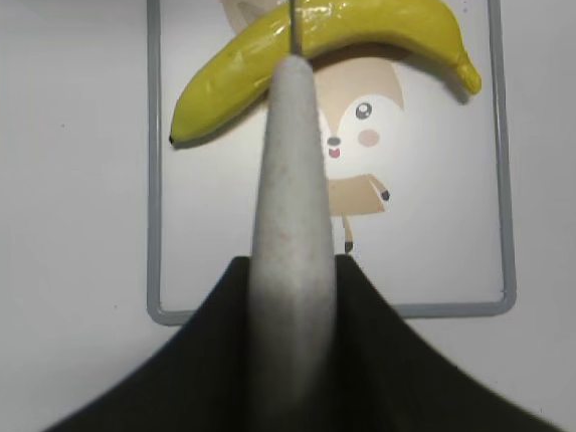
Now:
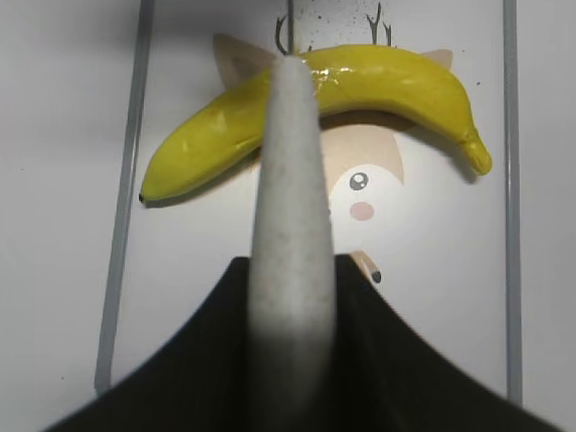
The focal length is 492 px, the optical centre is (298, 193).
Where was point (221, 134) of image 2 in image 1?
[240, 73]
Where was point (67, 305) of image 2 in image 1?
[113, 242]
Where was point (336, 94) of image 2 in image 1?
[340, 28]
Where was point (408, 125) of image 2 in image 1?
[404, 54]
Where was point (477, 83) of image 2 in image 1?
[465, 10]
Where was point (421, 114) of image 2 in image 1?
[417, 41]
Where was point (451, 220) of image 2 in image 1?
[448, 137]
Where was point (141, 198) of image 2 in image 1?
[171, 139]
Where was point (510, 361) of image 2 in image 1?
[505, 253]
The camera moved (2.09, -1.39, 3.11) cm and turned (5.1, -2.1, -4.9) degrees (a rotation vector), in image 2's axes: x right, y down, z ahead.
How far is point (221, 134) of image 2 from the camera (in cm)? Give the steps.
Match in image 1: (240, 73)
Lens distortion: small
Corrected for the turn = (240, 73) rotated by (-5.1, 2.1, 4.9) degrees = (267, 115)
Shift in x = 267 − 221 = 46 px
Pixels from centre = 267 − 298 = -31 px
Depth = (focal length × move right − pixels from centre × move ahead) / shift = (492 × 2.09 − (-31) × 3.11) / 46 = (1028.28 − (-96.41)) / 46 = 1124.69 / 46 = 24.4 cm
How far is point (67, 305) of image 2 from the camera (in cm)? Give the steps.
Match in image 1: (113, 242)
Lens distortion: small
Corrected for the turn = (113, 242) rotated by (-5.1, 2.1, 4.9) degrees = (126, 270)
Shift in x = 126 − 67 = 59 px
Pixels from centre = 126 − 298 = -172 px
Depth = (focal length × move right − pixels from centre × move ahead) / shift = (492 × 2.09 − (-172) × 3.11) / 59 = (1028.28 − (-534.92)) / 59 = 1563.2 / 59 = 26.5 cm
